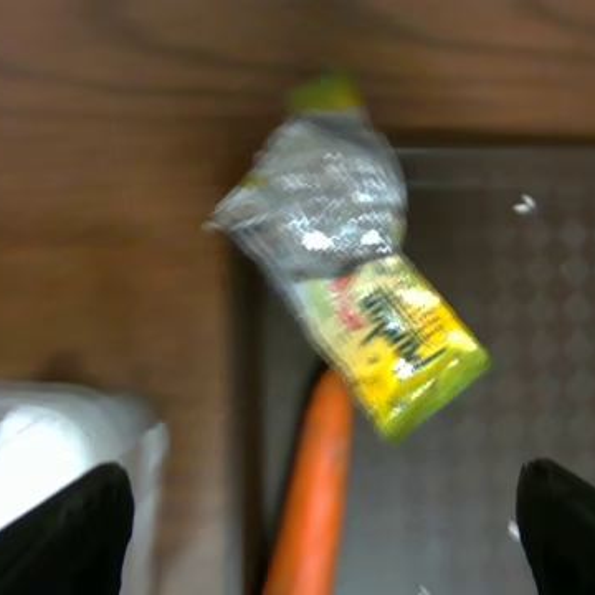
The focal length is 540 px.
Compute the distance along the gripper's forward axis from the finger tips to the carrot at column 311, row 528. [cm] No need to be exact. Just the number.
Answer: 8
